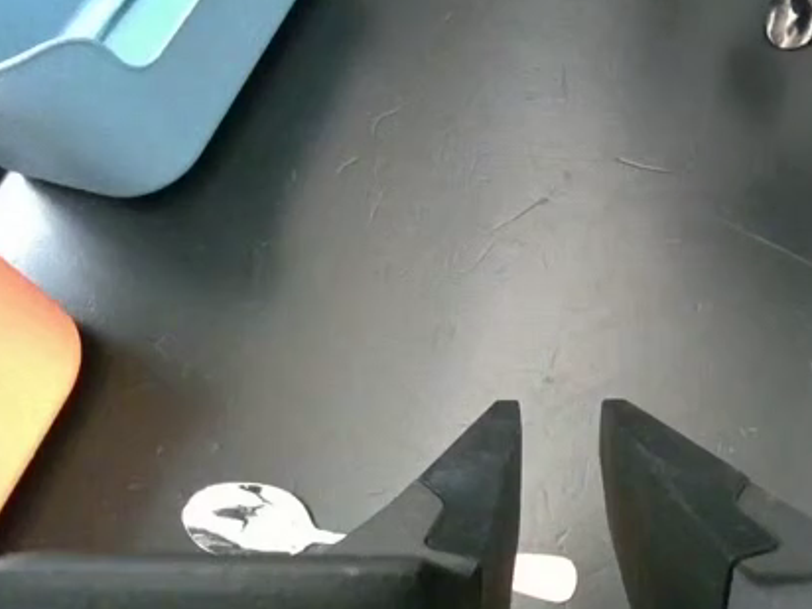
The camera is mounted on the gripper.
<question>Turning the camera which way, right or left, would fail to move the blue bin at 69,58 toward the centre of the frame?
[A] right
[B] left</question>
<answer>A</answer>
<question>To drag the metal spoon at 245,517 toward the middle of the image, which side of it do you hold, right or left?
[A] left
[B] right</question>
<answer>B</answer>
